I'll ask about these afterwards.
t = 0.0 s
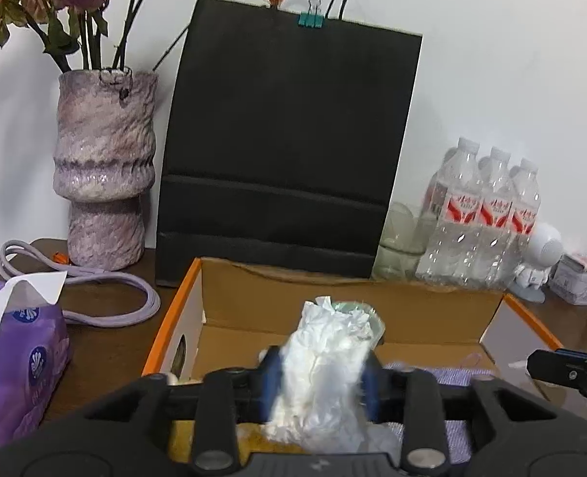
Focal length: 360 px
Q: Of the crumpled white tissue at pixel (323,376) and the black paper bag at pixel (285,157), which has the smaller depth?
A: The crumpled white tissue.
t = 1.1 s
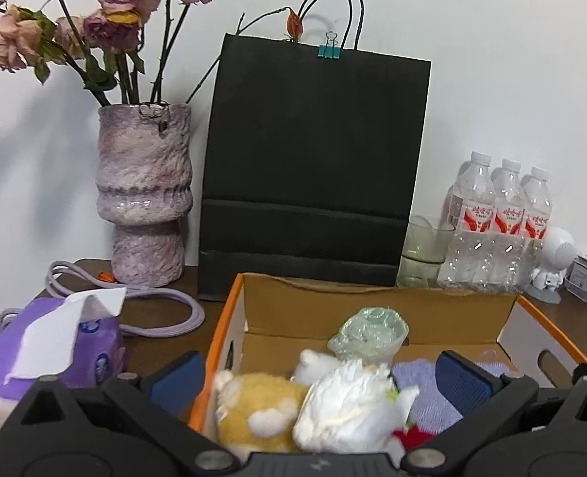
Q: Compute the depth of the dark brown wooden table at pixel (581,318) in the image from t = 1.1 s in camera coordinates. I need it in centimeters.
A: Estimated at 47.2 cm.
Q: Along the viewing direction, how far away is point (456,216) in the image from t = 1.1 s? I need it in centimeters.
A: 50.8 cm.
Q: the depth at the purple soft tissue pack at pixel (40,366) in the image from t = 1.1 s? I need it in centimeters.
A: Around 17.7 cm.
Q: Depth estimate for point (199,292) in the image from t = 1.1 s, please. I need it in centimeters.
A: Close to 43.9 cm.
